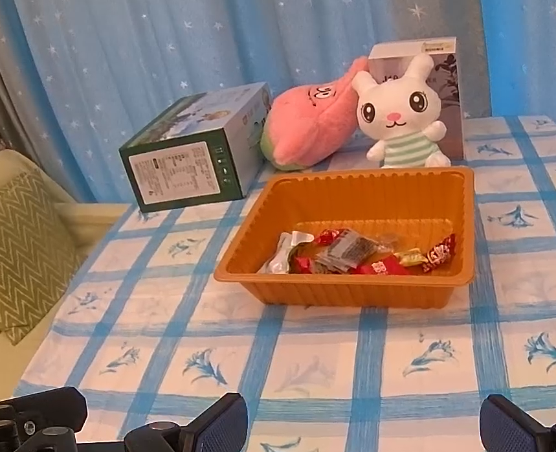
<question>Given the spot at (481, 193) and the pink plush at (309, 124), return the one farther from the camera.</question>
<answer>The pink plush at (309, 124) is deeper.</answer>
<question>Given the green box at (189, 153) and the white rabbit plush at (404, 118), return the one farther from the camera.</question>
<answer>The green box is deeper.</answer>
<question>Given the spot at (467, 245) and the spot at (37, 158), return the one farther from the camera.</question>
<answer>The spot at (37, 158) is deeper.</answer>
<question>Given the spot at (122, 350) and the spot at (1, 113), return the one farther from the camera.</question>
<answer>The spot at (1, 113) is deeper.</answer>
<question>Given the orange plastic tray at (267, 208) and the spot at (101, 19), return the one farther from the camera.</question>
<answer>The spot at (101, 19) is deeper.</answer>
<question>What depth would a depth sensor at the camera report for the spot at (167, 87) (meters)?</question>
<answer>About 1.241 metres from the camera.</answer>
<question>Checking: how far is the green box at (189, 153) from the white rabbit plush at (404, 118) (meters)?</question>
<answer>Straight line: 0.346 metres.</answer>
